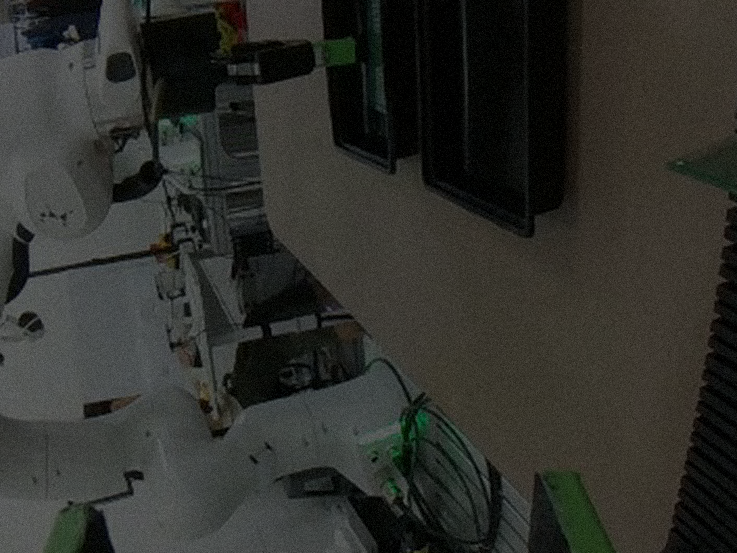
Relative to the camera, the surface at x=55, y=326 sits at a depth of two hundred seventy-eight centimetres.
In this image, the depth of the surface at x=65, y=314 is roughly two hundred seventy-three centimetres.
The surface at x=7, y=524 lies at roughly three hundred forty-one centimetres from the camera.
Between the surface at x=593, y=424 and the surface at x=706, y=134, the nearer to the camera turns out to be the surface at x=706, y=134.
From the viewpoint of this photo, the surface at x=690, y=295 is thirty-three centimetres away.
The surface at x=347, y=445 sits one hundred six centimetres from the camera.
